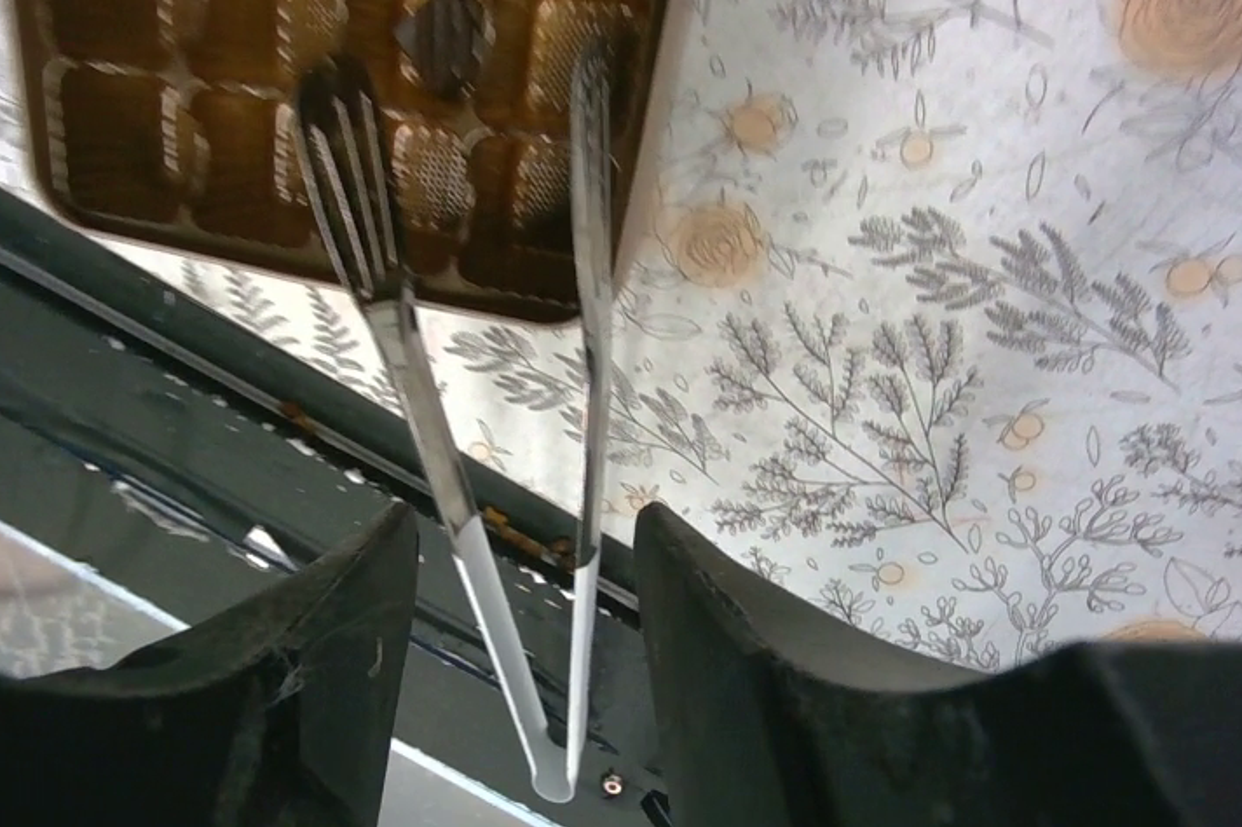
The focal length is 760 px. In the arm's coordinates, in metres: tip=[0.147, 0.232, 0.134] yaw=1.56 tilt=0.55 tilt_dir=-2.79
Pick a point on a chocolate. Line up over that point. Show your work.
Chocolate: pixel (442, 34)
Going straight down, the gripper lands at: (608, 349)
Error right in the picture ≈ -0.050 m
Error up in the picture ≈ 0.099 m
Picture right, in the arm's axes = (cos(yaw), sin(yaw)) = (cos(1.56), sin(1.56)) = (0.011, 1.000)
Picture up, in the arm's axes = (-sin(yaw), cos(yaw)) = (-1.000, 0.011)
Move = error right × picture right + error up × picture up = -0.050 × (0.011, 1.000) + 0.099 × (-1.000, 0.011) = (-0.100, -0.049) m
Goal = tip + move = (0.147, 0.232) + (-0.100, -0.049) = (0.047, 0.183) m
Length of the move = √((-0.100)² + (-0.049)²) = 0.111 m
Already lined up (within 0.02 m)? 0.111 ≥ 0.02, so no
